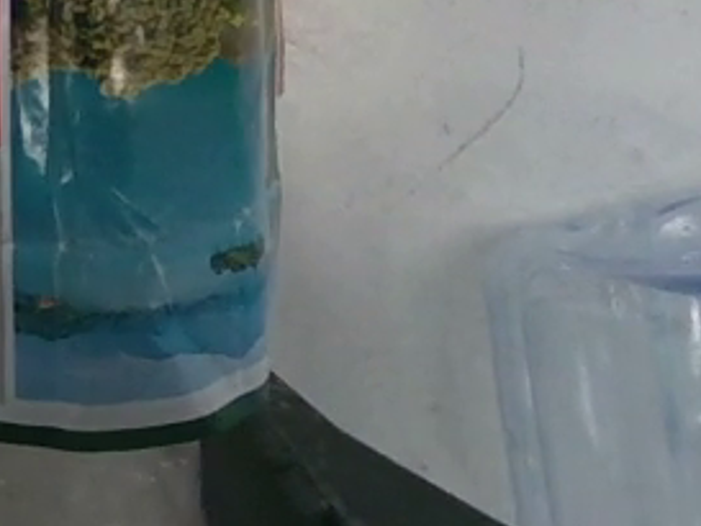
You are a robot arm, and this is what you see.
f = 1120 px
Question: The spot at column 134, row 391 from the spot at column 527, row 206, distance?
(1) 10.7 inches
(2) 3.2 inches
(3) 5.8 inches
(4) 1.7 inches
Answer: (2)

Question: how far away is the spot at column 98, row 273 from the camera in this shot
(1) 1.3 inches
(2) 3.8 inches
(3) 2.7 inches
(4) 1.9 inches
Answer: (2)

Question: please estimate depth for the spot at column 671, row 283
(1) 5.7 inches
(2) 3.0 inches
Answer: (1)

